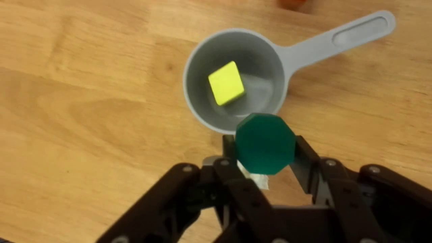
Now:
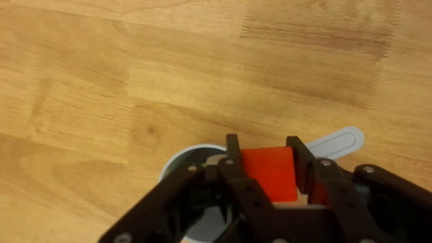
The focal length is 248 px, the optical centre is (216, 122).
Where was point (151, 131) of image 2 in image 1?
[170, 68]
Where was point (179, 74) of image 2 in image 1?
[199, 11]
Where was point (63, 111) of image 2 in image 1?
[83, 49]
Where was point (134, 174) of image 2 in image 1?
[151, 112]
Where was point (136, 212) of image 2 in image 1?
on the gripper
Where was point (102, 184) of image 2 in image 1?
[118, 122]
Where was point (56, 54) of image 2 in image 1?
out of view
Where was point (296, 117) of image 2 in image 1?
hidden
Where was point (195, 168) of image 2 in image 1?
on the gripper
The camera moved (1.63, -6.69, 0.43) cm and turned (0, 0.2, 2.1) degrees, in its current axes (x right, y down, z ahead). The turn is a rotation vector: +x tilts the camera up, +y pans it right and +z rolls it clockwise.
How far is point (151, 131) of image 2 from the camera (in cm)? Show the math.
Match in image 1: (170, 68)
Lens distortion: small
Corrected for the turn = (170, 68) rotated by (0, -0.2, -2.1) degrees = (167, 70)
Parallax in y = 70 - 131 = -61 px
Pixels from centre = 70 - 122 = -52 px
Depth = (focal length * move down - pixels from centre * move ahead) / parallax = (248 * (-6.69) - (-52) * 0.43) / (-61) = (-1659.12 - (-22.36)) / (-61) = -1636.76 / (-61) = 26.8 cm
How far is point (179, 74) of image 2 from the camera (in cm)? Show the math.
Match in image 1: (199, 11)
Lens distortion: small
Corrected for the turn = (199, 11) rotated by (0, -0.2, -2.1) degrees = (194, 12)
Parallax in y = 12 - 74 = -62 px
Pixels from centre = 12 - 122 = -110 px
Depth = (focal length * move down - pixels from centre * move ahead) / parallax = (248 * (-6.69) - (-110) * 0.43) / (-62) = (-1659.12 - (-47.3)) / (-62) = -1611.82 / (-62) = 26.0 cm
